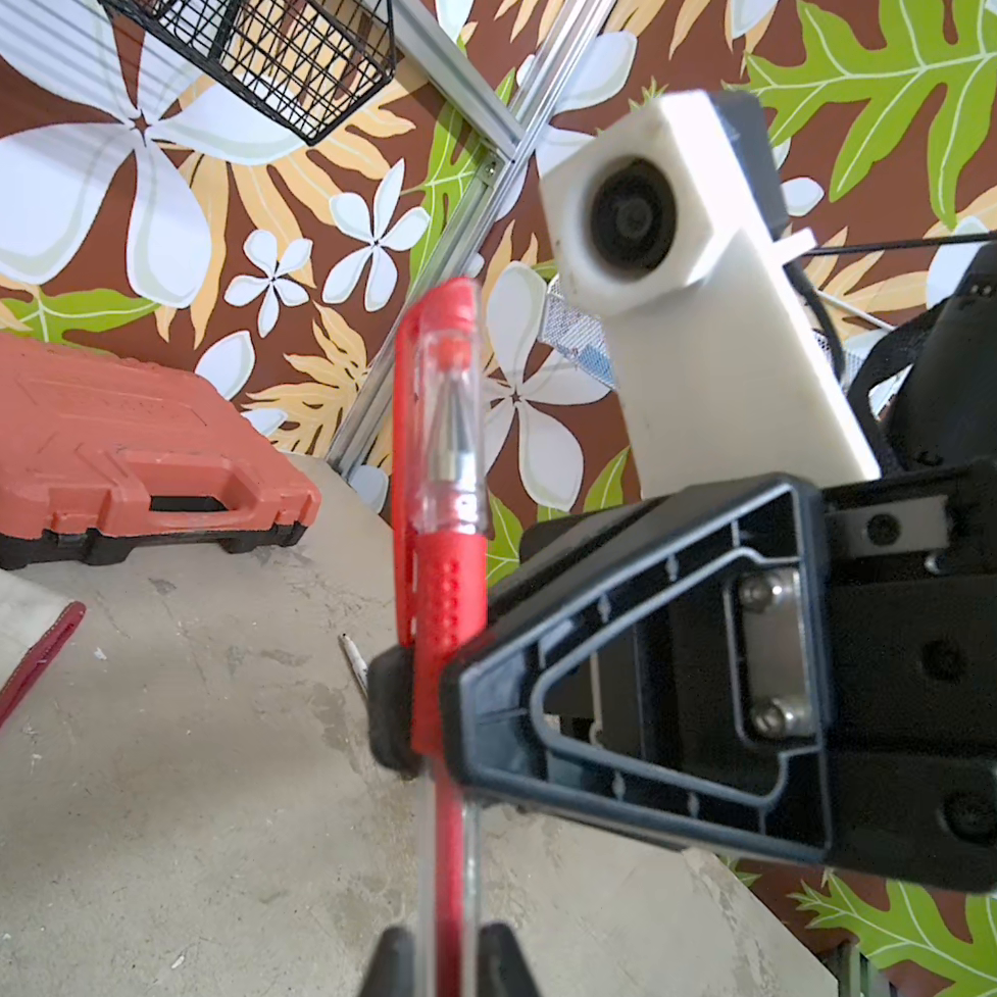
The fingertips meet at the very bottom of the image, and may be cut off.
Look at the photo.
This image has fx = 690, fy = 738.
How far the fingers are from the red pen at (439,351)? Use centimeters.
8.0

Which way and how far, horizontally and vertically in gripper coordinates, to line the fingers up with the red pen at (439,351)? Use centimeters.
left: 0.1, then up: 7.2

